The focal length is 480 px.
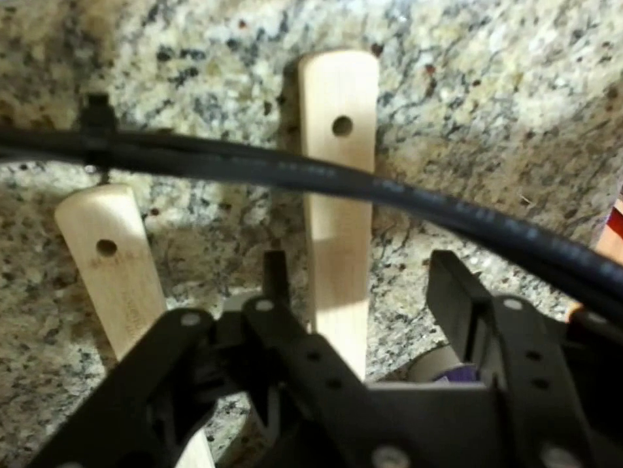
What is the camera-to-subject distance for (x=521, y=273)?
0.247 metres

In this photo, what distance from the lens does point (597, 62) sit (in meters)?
0.187

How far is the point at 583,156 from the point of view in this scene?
0.695 ft

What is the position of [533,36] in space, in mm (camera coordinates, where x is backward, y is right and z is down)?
(-174, 77, -69)

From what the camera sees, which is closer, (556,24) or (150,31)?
(150,31)

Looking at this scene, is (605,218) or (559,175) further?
(605,218)

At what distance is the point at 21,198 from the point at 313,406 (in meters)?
0.131

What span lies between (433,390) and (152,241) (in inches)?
4.79

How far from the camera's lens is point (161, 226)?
0.177 meters

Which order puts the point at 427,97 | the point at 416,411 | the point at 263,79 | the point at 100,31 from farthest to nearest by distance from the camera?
the point at 427,97, the point at 263,79, the point at 100,31, the point at 416,411

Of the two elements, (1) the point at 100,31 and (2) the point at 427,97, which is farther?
(2) the point at 427,97

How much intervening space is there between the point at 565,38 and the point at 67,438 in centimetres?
19.6

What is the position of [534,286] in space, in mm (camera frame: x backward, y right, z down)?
(-256, 114, 27)

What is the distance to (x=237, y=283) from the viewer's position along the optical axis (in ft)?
0.668

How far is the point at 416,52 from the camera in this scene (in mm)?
164

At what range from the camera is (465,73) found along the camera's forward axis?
0.569 feet

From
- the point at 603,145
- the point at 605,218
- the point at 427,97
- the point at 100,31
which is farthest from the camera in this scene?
the point at 605,218

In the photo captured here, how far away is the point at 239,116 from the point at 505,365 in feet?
0.360

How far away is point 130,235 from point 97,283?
23 millimetres

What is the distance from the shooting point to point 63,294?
18.4 centimetres

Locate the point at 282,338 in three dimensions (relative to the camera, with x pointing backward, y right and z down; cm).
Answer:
(-10.3, -0.6, 2.3)

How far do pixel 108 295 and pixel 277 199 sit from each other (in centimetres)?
7.2

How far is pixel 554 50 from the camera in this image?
179 millimetres
